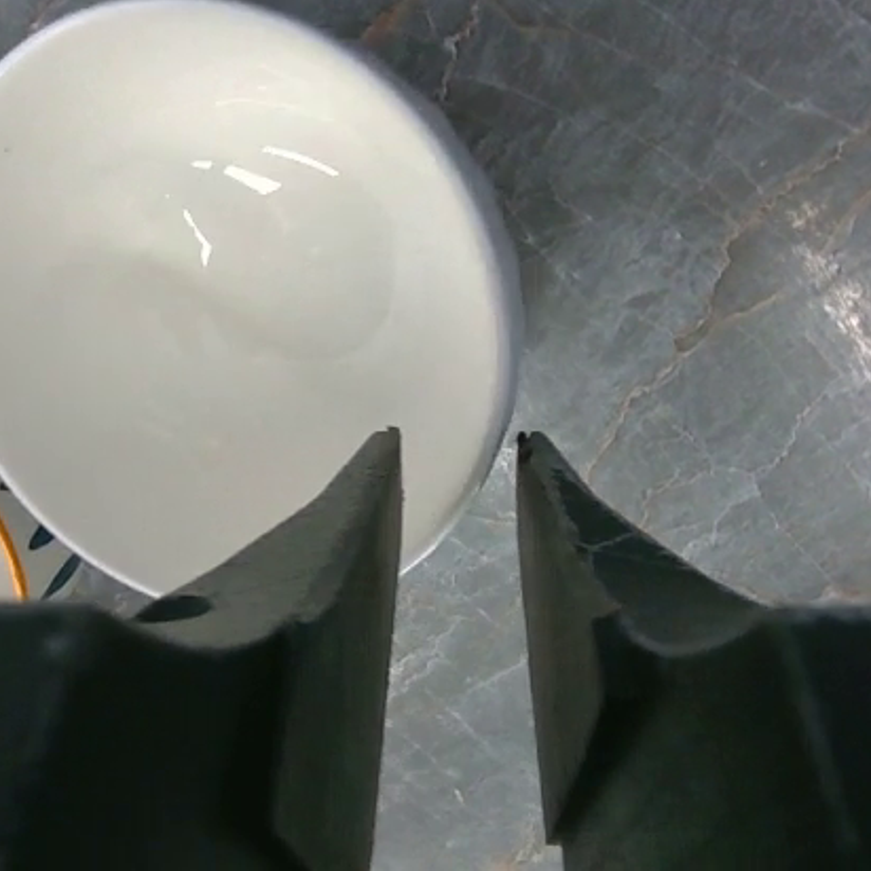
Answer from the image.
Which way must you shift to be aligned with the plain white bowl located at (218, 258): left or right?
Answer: Left.
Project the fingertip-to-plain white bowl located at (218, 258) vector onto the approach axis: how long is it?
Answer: Around 5.5 cm.
